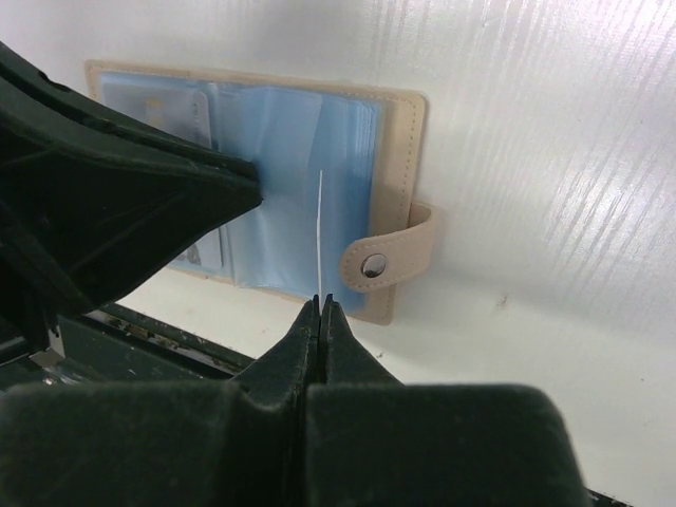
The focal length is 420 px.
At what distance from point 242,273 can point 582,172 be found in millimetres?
155

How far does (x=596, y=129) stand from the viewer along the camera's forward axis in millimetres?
136

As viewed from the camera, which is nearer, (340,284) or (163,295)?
(340,284)

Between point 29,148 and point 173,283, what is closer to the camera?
point 29,148

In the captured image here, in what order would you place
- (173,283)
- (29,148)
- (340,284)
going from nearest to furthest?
(29,148), (340,284), (173,283)

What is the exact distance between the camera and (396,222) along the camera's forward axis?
171mm

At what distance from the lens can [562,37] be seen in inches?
5.07

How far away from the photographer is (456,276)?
17.6cm

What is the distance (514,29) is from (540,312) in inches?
4.20

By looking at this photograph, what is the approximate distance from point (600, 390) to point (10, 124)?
22.4 centimetres

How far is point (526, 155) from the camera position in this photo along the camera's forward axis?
0.15 metres

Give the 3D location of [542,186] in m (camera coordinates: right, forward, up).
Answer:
(0.073, 0.149, 0.025)

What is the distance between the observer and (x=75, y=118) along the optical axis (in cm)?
12.8

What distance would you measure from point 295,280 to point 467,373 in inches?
3.65

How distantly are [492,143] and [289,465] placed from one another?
0.13m

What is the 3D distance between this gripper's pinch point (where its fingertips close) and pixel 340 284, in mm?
37

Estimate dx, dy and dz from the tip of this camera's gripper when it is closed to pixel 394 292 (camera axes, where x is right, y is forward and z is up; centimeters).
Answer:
(3.0, 3.8, 0.3)

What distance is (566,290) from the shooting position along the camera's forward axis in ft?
0.53

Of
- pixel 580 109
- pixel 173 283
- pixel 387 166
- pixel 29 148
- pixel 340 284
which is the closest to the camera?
pixel 29 148

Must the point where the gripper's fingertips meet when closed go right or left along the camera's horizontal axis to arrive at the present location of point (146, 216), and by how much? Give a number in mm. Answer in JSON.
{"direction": "left", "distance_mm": 64}

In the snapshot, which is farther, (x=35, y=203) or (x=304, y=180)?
(x=304, y=180)

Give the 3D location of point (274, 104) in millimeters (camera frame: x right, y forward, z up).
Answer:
(-27, 168, 62)

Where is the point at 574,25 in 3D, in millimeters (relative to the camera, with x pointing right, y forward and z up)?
(72, 127, 71)

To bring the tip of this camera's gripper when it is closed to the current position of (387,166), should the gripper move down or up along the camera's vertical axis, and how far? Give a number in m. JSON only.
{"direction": "up", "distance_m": 0.055}

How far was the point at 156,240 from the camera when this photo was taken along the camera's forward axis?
15.9 centimetres

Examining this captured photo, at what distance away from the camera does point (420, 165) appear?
16.1 centimetres

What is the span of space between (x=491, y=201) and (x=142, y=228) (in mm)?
131
